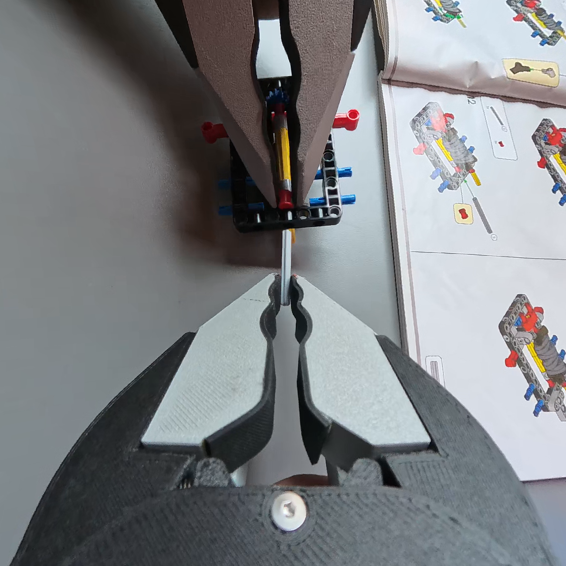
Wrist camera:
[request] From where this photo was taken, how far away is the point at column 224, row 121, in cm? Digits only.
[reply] 13.5
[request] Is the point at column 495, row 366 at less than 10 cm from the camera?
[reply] no
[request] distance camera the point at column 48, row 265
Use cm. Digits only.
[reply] 15.9
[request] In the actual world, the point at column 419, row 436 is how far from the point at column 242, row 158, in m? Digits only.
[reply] 0.132
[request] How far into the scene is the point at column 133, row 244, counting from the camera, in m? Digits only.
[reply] 0.169
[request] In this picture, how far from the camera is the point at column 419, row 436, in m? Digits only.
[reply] 0.063
